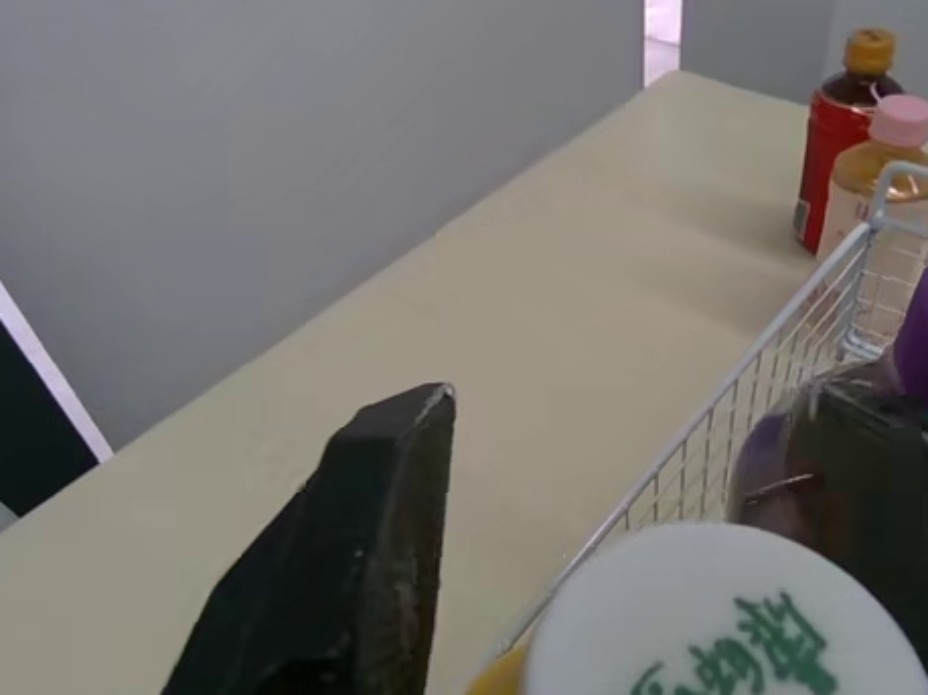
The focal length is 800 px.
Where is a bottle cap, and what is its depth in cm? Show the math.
Position in the image: (904, 118)
Endpoints: (901, 96), (901, 146)
Apparent size = 146 − 96 = 50 px
Real size ≈ 2.8 cm
Distance = focal length × real size / apparent size = 800 × 2.8 / 50 = 44.8 cm
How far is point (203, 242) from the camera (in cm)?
63.0
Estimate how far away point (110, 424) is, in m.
0.630
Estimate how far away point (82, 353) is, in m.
0.591
